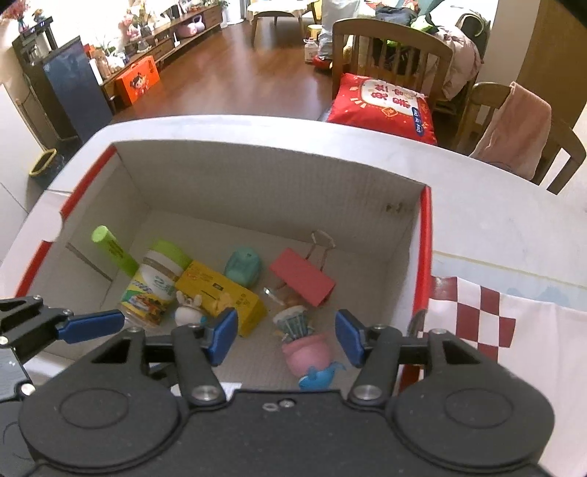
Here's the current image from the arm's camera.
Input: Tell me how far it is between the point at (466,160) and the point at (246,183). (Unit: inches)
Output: approx 12.8 in
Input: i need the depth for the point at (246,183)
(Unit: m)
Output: 0.216 m.
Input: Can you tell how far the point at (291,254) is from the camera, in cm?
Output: 22.5 cm from the camera.
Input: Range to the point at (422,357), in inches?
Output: The depth is 3.2 in.
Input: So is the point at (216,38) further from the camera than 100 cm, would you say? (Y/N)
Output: Y
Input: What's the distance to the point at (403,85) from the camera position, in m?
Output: The depth is 1.229 m.
